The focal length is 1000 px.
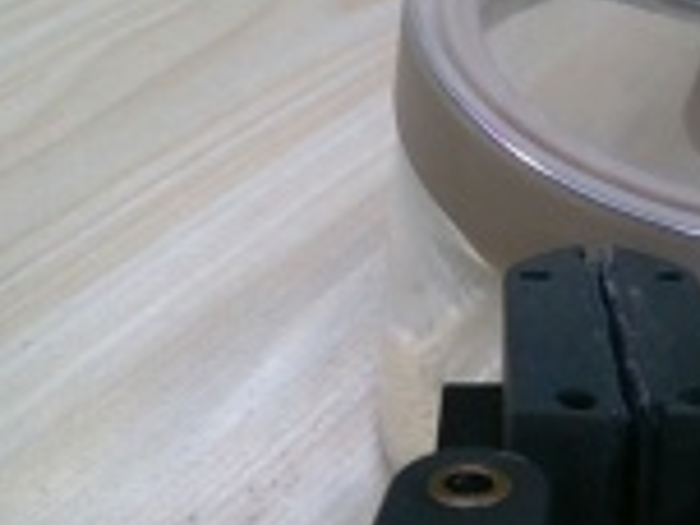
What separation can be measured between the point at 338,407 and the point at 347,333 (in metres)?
0.018

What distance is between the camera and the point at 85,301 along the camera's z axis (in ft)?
0.710

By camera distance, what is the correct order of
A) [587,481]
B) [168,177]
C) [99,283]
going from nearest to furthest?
[587,481] → [99,283] → [168,177]

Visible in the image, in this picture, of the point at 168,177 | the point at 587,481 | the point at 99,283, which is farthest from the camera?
the point at 168,177

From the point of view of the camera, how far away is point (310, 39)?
0.912 ft

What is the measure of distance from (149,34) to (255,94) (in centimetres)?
3.5

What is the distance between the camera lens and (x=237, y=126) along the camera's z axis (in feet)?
0.832

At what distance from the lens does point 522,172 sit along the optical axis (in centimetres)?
11.2

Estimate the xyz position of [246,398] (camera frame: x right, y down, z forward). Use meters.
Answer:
(-0.019, 0.027, 0.200)

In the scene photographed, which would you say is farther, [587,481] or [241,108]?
[241,108]

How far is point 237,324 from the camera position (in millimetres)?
212

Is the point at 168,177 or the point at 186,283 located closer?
the point at 186,283

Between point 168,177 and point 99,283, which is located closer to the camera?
point 99,283

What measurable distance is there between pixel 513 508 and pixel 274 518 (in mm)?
119

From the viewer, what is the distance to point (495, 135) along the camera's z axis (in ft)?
0.367

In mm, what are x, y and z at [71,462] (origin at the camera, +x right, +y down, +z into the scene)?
(-50, 37, 191)

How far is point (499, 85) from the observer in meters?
0.115

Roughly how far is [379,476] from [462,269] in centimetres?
7.1

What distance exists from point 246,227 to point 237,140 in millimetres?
29

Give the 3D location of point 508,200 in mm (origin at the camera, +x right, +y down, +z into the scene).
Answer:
(17, -7, 108)

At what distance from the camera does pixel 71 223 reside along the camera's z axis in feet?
0.757

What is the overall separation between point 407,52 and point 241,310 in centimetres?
10.2

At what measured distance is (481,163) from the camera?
11.4 centimetres
